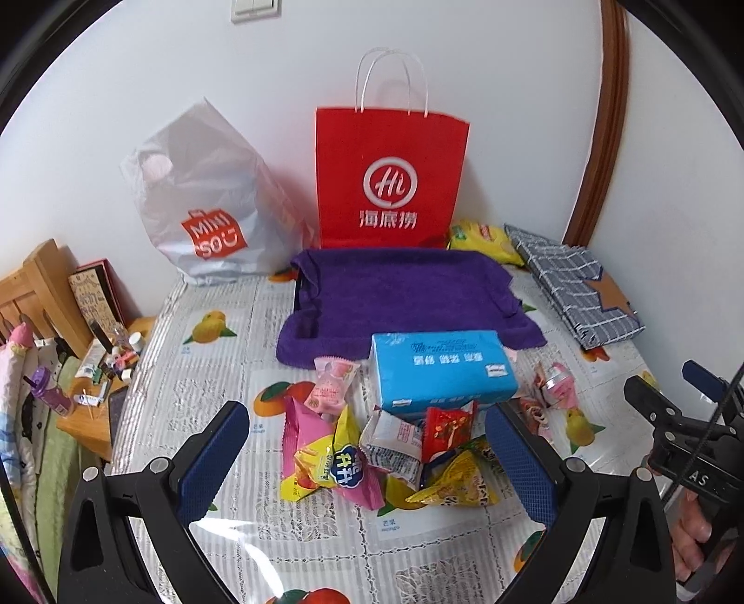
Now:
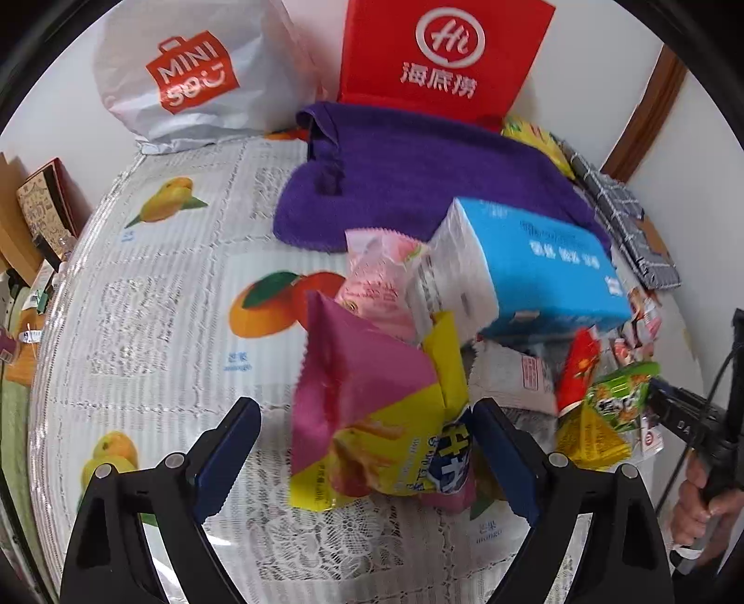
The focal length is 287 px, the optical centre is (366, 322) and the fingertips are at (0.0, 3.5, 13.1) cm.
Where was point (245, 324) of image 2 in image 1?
[262, 409]
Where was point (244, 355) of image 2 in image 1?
[261, 425]
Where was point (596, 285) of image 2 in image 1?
[475, 374]
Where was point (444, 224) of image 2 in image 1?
[371, 349]
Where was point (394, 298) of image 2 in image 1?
[335, 396]
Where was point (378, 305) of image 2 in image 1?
[329, 400]
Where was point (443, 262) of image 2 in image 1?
[371, 372]
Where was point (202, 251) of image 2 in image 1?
[236, 366]
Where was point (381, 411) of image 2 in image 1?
[309, 444]
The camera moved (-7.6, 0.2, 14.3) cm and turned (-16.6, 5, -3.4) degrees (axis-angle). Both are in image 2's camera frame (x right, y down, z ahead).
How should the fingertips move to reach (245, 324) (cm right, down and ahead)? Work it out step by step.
In image 1: (262, 409)
Lens distortion: too large to triangulate
Estimated depth: about 16.1 cm
Right of the camera: about -7.2 cm
Down from the camera: about 0.1 cm
From the fingertips = (right, down, depth) - fingertips = (-7.2, 0.1, 16.1) - (0.0, 3.5, 13.1) = (-7.2, -3.4, 3.0) cm
Would closing now pinch that exact spot? no
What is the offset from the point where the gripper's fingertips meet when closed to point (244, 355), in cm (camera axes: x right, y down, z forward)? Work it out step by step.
In image 1: (261, 425)
Lens distortion: too large to triangulate
Estimated depth: about 15.3 cm
Right of the camera: about -7.0 cm
Down from the camera: about 1.9 cm
From the fingertips = (right, down, depth) - fingertips = (-7.0, 1.9, 15.3) - (0.0, 3.5, 13.1) = (-7.0, -1.6, 2.2) cm
Would closing now pinch that exact spot? no
